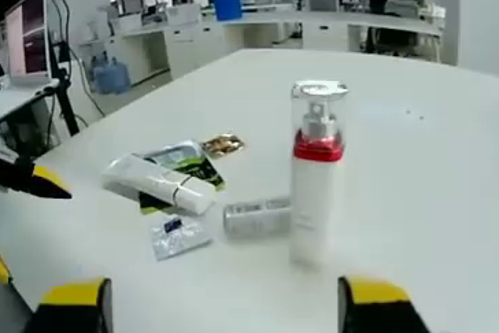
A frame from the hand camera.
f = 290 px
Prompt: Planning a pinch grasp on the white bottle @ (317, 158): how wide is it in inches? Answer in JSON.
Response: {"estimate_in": 1.4}

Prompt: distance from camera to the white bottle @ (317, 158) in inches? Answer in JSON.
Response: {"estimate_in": 7.7}

